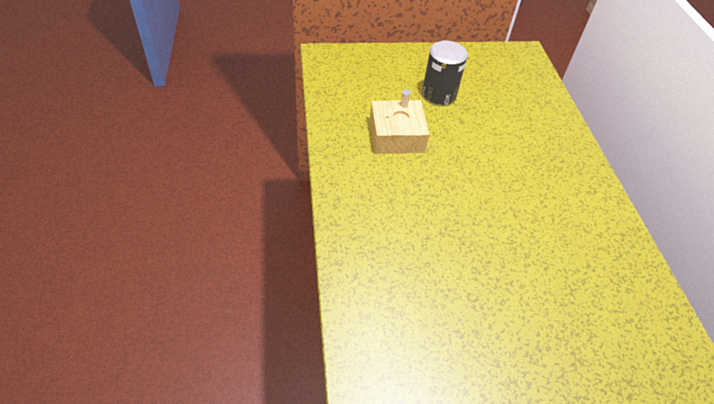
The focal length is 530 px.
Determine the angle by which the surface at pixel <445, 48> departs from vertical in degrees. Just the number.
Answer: 90
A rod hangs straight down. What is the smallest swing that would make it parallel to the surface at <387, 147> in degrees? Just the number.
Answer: 0
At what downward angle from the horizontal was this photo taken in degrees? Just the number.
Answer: 50
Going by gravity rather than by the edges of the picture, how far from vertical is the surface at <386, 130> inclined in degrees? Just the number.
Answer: 88
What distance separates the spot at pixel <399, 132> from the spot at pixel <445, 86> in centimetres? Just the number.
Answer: 16.8
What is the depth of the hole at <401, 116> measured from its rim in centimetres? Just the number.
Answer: 0.8
